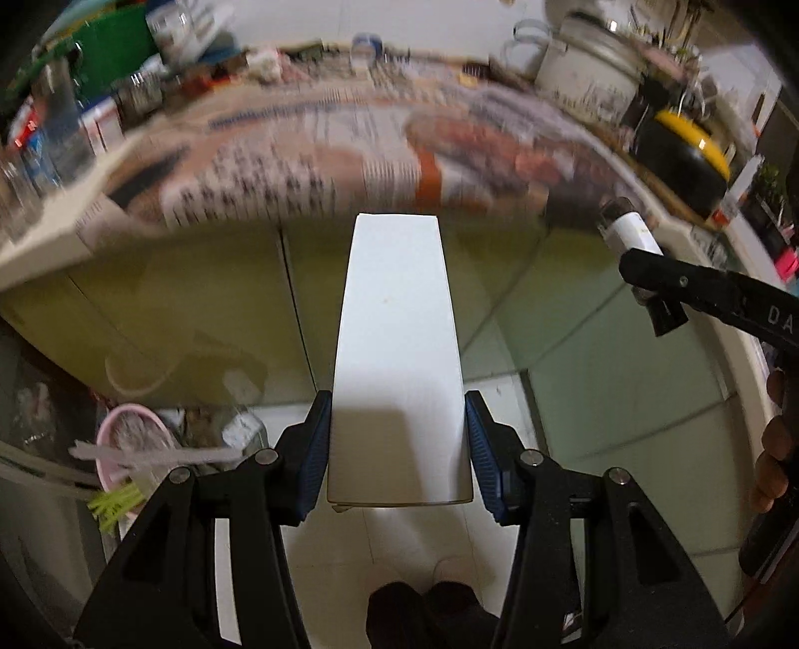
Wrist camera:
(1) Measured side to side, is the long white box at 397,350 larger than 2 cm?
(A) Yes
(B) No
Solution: (A)
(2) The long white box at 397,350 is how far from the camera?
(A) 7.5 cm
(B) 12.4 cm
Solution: (B)
